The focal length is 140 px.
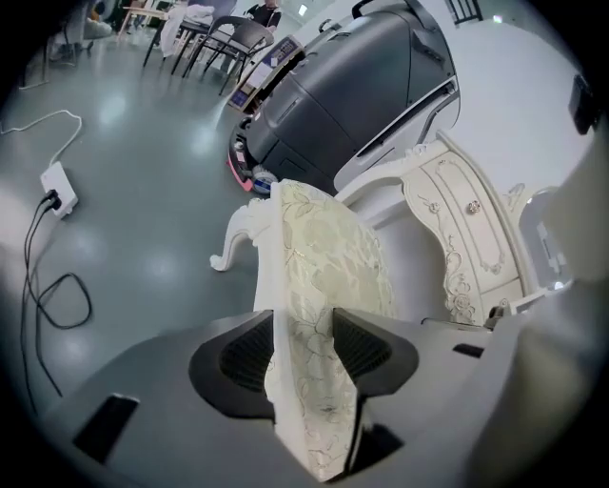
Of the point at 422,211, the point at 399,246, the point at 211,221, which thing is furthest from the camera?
the point at 399,246

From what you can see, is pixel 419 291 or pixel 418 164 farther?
pixel 419 291

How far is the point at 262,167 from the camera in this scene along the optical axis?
0.55 meters

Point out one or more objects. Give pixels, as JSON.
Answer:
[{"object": "cushion", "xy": [324, 256]}, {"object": "large dark grey machine", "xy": [362, 85]}]

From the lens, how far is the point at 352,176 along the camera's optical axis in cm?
63.7

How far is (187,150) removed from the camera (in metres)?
0.51

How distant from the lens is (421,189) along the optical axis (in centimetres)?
33.9

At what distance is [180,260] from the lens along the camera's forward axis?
0.36 meters

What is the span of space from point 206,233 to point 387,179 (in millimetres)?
659

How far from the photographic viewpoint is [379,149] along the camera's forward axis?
0.52 m

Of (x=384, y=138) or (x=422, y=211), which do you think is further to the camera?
(x=384, y=138)

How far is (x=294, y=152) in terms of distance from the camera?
1.680 ft

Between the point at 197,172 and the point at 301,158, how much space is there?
45.0cm

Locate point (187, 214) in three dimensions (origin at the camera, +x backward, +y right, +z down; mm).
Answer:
(-422, -411, -97)

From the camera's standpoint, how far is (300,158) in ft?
1.76

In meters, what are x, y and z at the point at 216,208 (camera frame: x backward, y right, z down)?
(-0.498, -0.339, -0.132)

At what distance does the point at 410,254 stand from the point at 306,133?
0.74 metres

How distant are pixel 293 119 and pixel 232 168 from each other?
1.067ft
